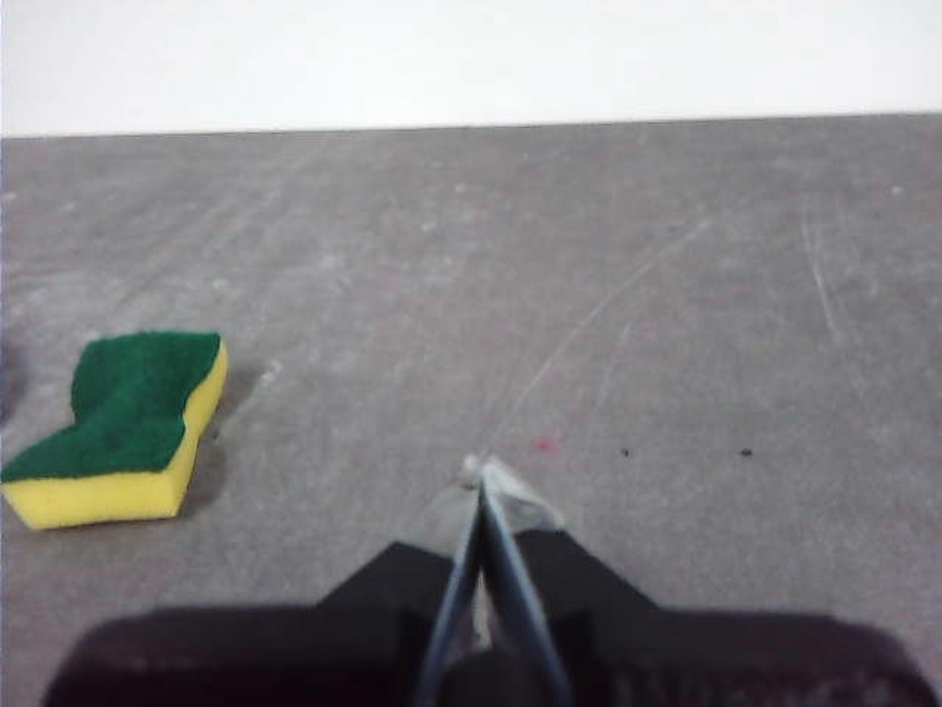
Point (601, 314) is 0.0 inches above the work surface.
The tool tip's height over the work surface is 4.5 inches.
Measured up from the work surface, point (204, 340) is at 1.3 inches.
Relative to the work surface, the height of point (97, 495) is 0.8 inches.
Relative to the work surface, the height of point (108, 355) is 1.4 inches.
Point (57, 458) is 1.3 inches above the work surface.
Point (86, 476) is 1.2 inches above the work surface.
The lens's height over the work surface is 8.4 inches.
